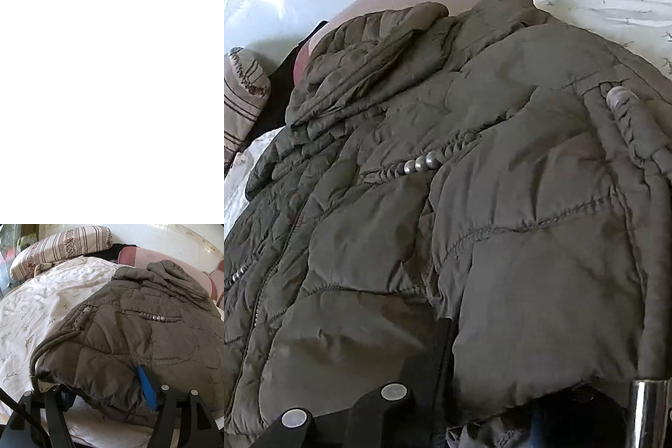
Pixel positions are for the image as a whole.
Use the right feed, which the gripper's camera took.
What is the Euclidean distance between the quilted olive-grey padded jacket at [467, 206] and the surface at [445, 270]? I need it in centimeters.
2.7 centimeters
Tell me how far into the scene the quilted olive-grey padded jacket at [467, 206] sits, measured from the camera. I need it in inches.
5.3 inches
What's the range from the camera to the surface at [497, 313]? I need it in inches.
3.5 inches
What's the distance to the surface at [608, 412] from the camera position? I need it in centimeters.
6.3 centimeters
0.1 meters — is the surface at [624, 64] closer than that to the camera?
no
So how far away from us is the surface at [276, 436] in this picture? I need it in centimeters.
5.7 centimeters
